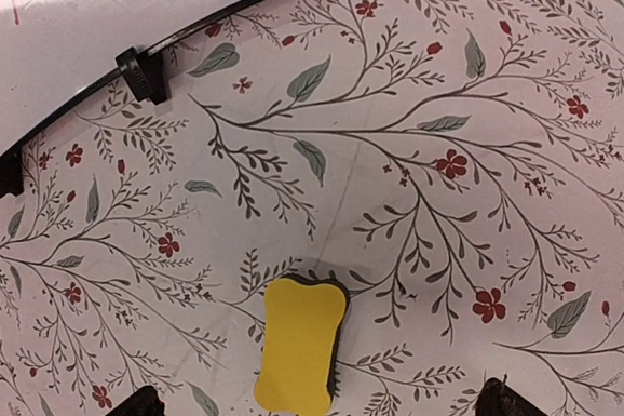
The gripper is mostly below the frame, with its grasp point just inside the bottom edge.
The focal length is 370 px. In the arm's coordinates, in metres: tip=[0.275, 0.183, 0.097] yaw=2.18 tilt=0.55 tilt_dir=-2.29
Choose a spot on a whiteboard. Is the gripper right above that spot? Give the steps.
Whiteboard: pixel (50, 24)
Where the gripper would land: (344, 337)
Offset right in the image ≈ -0.162 m
Offset up in the image ≈ 0.178 m
Image right, in the arm's axes = (cos(yaw), sin(yaw)) = (cos(2.18), sin(2.18)) = (-0.572, 0.820)
Image up, in the arm's axes = (-sin(yaw), cos(yaw)) = (-0.820, -0.572)
Move = offset right × image right + offset up × image up = -0.162 × (-0.572, 0.820) + 0.178 × (-0.820, -0.572) = (-0.053, -0.235) m
Target = tip + move = (0.275, 0.183) + (-0.053, -0.235) = (0.222, -0.052) m
Length of the move = √((-0.053)² + (-0.235)²) = 0.241 m
Lined up (within 0.02 m)? 0.241 ≥ 0.02, so no
